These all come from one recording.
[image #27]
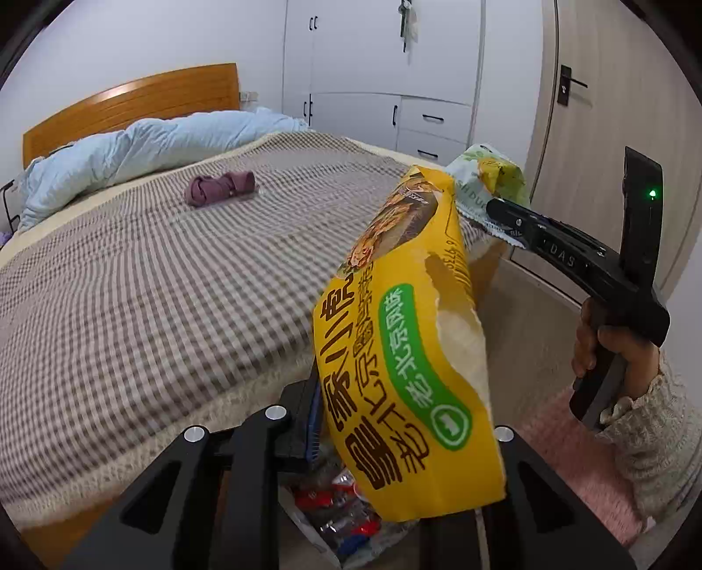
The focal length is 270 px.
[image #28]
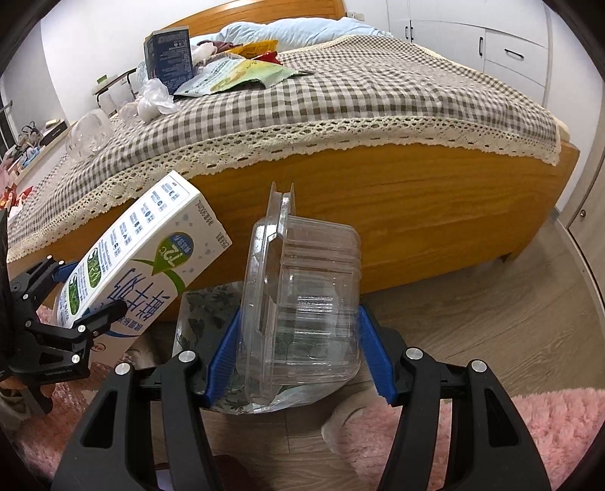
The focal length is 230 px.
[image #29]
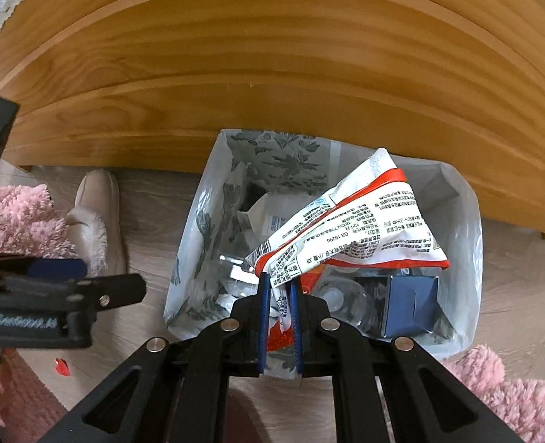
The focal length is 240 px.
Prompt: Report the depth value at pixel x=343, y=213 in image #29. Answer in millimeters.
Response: 106

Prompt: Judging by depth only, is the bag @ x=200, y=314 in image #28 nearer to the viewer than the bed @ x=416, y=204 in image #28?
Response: no

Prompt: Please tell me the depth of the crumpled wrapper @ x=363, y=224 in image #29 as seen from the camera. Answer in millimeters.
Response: 96

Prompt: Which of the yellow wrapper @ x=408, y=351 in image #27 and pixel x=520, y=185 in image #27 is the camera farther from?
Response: pixel x=520, y=185 in image #27

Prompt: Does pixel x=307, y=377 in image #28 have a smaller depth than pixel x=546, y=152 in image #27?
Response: yes

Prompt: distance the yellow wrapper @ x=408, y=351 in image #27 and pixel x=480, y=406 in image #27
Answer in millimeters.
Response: 21

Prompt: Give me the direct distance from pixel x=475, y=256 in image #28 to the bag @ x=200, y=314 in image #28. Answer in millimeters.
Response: 588

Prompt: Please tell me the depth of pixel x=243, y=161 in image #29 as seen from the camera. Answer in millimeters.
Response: 237

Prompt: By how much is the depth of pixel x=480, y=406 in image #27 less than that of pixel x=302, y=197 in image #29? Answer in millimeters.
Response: 222

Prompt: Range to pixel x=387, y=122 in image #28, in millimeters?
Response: 186

